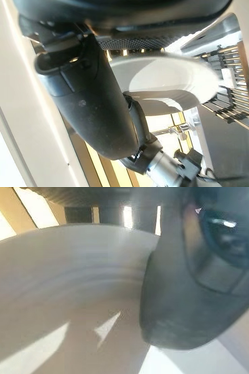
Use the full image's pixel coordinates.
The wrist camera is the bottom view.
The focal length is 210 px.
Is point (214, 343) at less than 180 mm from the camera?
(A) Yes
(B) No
A
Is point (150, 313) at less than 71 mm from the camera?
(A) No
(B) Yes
A
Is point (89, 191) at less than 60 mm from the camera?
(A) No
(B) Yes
A
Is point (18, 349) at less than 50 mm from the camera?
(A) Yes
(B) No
B
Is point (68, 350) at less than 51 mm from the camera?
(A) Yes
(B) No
B
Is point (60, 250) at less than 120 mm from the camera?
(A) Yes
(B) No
A
